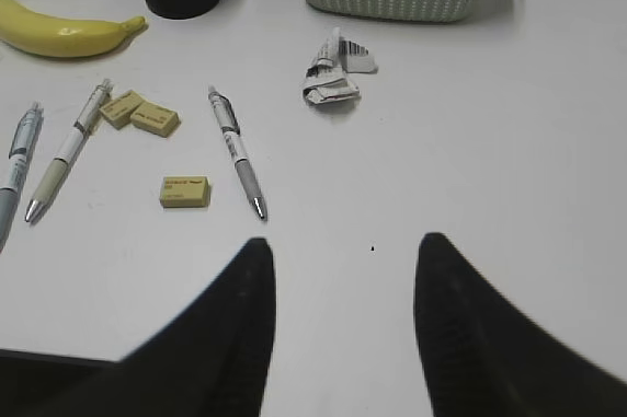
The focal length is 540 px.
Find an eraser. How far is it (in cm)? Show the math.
Position in the image: (183, 192)
Endpoints: (161, 192), (209, 192)
Apparent size = 209 - 161 = 48 px
Actual size: about 3.3 cm
Distance from the camera = focal length * actual size / apparent size = 540 * 3.3 / 48 = 37.1 cm
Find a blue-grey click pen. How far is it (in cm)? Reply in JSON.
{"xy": [27, 129], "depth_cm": 42.2}
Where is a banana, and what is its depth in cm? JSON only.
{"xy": [35, 33], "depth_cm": 45.5}
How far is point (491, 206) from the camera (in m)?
0.382
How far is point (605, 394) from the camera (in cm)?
6.5
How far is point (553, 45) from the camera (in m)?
0.489
